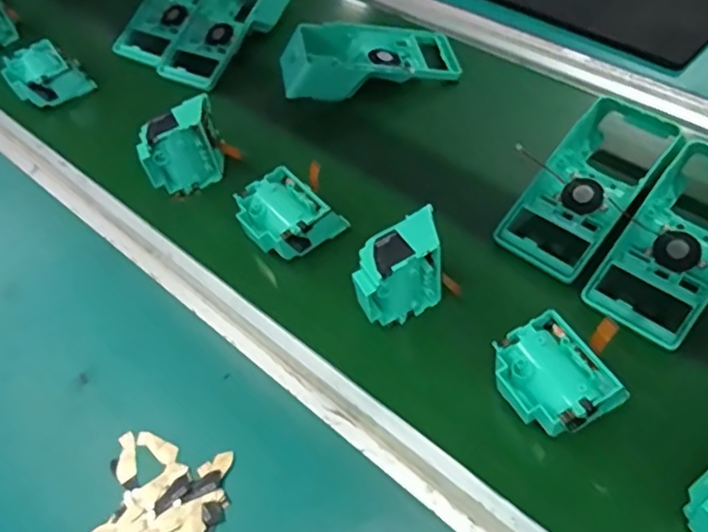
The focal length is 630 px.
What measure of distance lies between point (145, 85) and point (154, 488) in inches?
20.10

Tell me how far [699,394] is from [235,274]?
0.446m

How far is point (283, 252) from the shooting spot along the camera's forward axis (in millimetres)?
543

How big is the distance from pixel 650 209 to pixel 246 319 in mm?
342

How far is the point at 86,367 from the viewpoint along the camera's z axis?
528 mm

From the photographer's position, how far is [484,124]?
0.655m

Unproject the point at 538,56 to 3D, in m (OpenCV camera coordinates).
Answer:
(0.207, -0.235, 0.700)

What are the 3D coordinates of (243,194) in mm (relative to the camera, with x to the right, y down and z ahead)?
(-97, -63, 560)

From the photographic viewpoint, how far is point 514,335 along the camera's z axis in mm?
440

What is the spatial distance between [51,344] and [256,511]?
22.9cm

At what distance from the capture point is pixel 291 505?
0.577 meters

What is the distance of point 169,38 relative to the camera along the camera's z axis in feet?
2.607

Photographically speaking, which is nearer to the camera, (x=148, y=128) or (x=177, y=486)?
(x=177, y=486)

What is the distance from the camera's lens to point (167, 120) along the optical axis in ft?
1.942

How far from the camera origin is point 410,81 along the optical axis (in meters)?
0.692

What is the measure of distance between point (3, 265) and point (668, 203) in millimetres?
594

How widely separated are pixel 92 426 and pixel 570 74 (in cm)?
57.7

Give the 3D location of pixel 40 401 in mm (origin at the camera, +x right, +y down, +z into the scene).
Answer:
(-254, 110, 520)

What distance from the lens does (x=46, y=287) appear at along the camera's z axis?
0.569 meters

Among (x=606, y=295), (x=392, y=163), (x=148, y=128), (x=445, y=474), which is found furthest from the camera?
(x=392, y=163)

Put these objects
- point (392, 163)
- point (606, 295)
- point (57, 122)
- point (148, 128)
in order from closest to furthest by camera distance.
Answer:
point (606, 295) < point (148, 128) < point (392, 163) < point (57, 122)

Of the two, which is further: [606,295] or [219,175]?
[219,175]

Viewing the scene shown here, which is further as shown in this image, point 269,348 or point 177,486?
point 269,348
